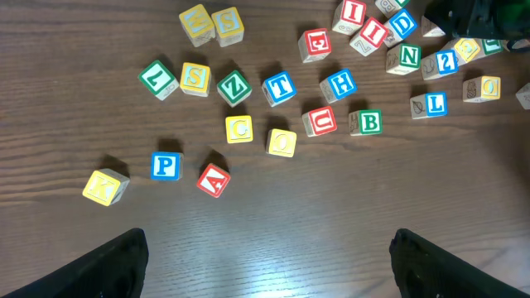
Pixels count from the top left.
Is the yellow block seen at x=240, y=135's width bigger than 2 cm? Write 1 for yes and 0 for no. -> 1
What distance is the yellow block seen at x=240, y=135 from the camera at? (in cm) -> About 31.2 cm.
